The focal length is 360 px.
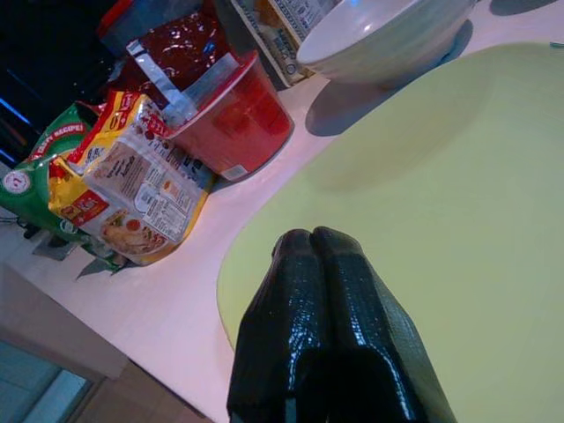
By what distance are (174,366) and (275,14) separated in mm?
409

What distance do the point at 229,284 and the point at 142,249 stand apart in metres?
0.190

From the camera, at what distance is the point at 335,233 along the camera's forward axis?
8.9cm

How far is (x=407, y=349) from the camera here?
0.061 m

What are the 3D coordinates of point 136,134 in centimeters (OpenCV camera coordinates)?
(-15.7, -8.3, 37.5)

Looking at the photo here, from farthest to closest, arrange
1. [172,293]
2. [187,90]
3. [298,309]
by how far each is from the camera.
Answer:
[187,90], [172,293], [298,309]

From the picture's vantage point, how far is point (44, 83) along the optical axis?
461mm

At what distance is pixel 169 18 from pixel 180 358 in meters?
0.448

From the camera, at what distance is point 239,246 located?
0.852 feet

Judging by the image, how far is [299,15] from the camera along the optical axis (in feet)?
1.430

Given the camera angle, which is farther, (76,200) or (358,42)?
(76,200)

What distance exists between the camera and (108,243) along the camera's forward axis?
1.280 feet

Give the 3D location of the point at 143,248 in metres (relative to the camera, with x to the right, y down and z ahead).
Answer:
(-0.153, 0.039, 0.386)

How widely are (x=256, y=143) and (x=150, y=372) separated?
0.757 feet

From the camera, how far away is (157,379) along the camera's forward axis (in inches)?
10.02

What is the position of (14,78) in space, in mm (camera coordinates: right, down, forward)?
(-339, -169, 444)

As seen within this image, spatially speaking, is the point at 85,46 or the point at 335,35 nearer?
the point at 335,35

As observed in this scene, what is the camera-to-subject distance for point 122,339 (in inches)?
12.85

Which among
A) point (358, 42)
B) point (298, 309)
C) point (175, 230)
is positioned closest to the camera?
point (298, 309)

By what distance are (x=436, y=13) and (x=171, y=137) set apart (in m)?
0.259

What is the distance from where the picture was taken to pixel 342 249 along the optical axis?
7.8cm

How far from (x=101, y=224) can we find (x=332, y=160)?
0.810ft
